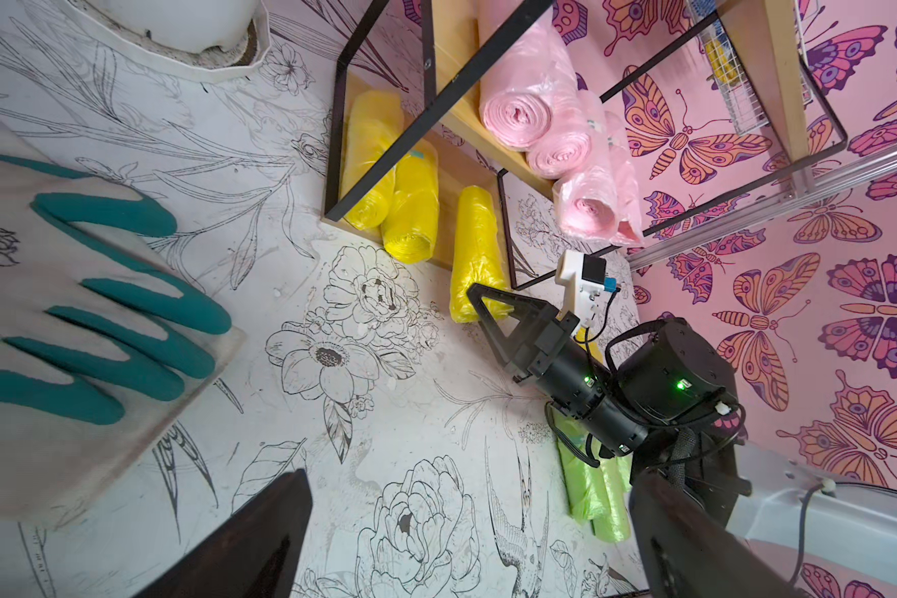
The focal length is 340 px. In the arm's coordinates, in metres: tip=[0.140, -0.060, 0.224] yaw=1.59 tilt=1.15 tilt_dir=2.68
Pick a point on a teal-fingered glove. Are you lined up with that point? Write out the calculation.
Teal-fingered glove: at (79, 294)
Where the gripper would land if it went straight down: (243, 490)
Error right in the image ≈ -0.109 m
Error up in the image ≈ 0.088 m
Image right, in the arm's axes = (cos(yaw), sin(yaw)) = (cos(1.59), sin(1.59)) = (-0.019, 1.000)
Image up, in the arm's axes = (-sin(yaw), cos(yaw)) = (-1.000, -0.019)
Move = error right · image right + error up · image up = -0.109 · (-0.019, 1.000) + 0.088 · (-1.000, -0.019) = (-0.086, -0.111) m
Goal = tip + move = (0.140, -0.060) + (-0.086, -0.111) = (0.054, -0.171) m
Distance to move = √((-0.086)² + (-0.111)²) = 0.140 m
Lined up (within 0.02 m)? 0.140 ≥ 0.02, so no
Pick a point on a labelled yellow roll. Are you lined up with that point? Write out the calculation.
Labelled yellow roll: at (375, 126)
Where the gripper would land if it went straight down: (243, 490)
Error right in the image ≈ 0.020 m
Error up in the image ≈ 0.304 m
Image right, in the arm's axes = (cos(yaw), sin(yaw)) = (cos(1.59), sin(1.59)) = (-0.019, 1.000)
Image up, in the arm's axes = (-sin(yaw), cos(yaw)) = (-1.000, -0.019)
Move = error right · image right + error up · image up = 0.020 · (-0.019, 1.000) + 0.304 · (-1.000, -0.019) = (-0.304, 0.014) m
Goal = tip + move = (0.140, -0.060) + (-0.304, 0.014) = (-0.164, -0.046) m
Distance to move = √((-0.304)² + 0.014²) = 0.304 m
Lined up (within 0.02 m)? 0.304 ≥ 0.02, so no
